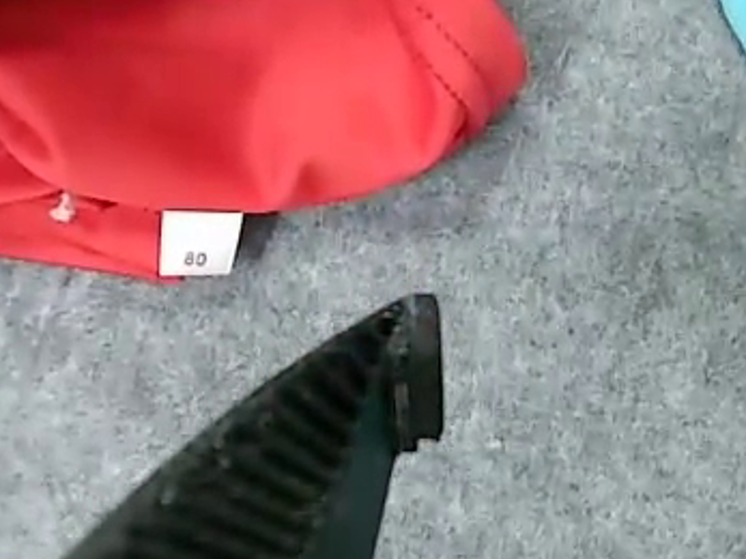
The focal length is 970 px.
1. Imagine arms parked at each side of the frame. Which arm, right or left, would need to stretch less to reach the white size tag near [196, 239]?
left
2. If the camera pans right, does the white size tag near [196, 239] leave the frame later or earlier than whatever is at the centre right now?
earlier
